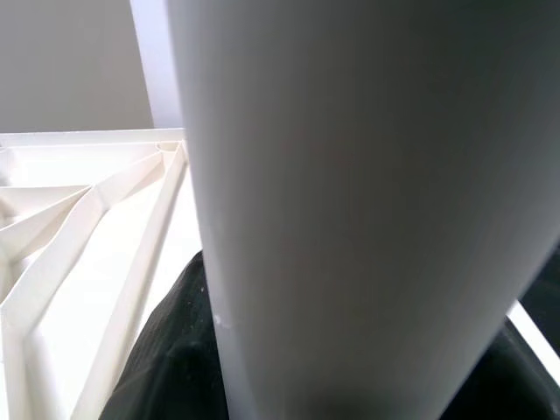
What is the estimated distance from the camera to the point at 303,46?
43 millimetres

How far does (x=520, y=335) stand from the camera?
0.064 meters

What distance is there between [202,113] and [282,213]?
0.020 metres

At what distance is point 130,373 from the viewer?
5.6cm

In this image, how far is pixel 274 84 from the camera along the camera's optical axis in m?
0.046

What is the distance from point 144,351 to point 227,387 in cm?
1.7

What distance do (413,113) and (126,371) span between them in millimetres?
59

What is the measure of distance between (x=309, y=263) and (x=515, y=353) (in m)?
0.041

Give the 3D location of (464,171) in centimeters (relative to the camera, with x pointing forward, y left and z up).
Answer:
(4.6, -2.4, 0.5)

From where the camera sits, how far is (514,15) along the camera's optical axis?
3.9 cm

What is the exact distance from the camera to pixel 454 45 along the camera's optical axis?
0.040 m

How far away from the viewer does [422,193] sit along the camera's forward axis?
0.157ft

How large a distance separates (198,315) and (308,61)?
0.150 ft

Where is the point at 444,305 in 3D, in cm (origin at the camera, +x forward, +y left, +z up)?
(5.6, -2.7, -1.6)

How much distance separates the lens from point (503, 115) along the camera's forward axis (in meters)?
0.044

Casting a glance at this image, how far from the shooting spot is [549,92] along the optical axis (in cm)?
4.3

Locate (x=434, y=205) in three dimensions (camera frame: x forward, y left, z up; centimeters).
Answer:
(4.8, -2.1, 0.0)
